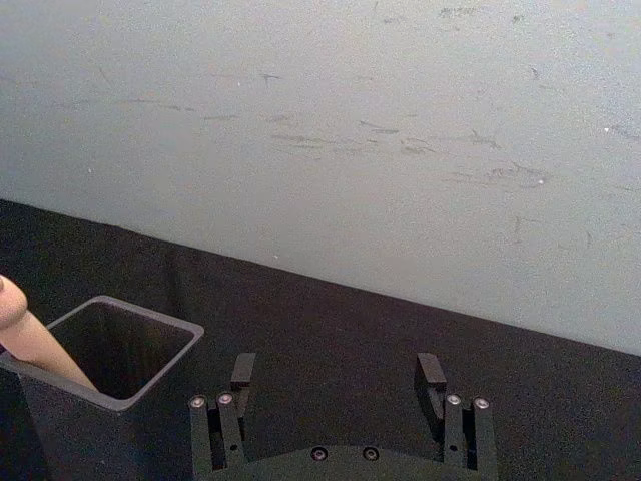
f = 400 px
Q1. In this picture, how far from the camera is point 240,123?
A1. Estimated at 440 mm.

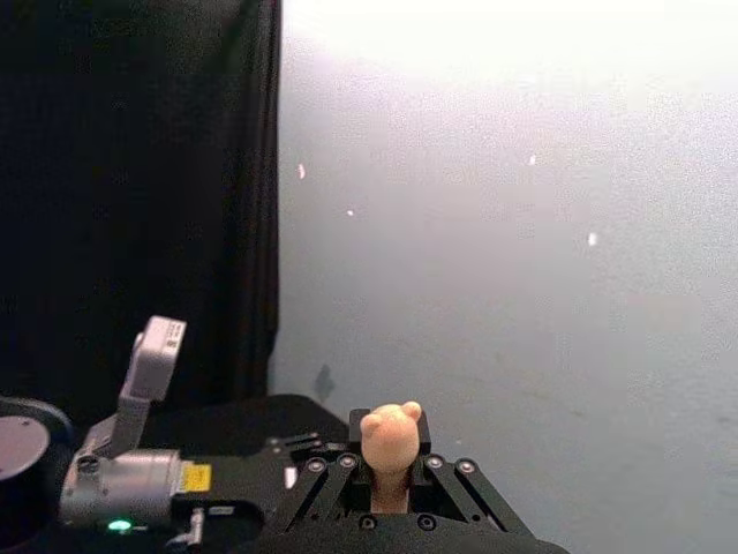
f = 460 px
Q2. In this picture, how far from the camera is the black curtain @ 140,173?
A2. Estimated at 916 mm.

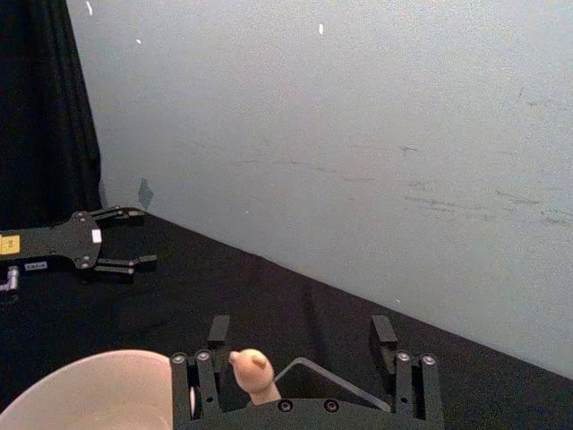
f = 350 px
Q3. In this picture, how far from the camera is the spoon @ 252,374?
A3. Estimated at 169 mm.

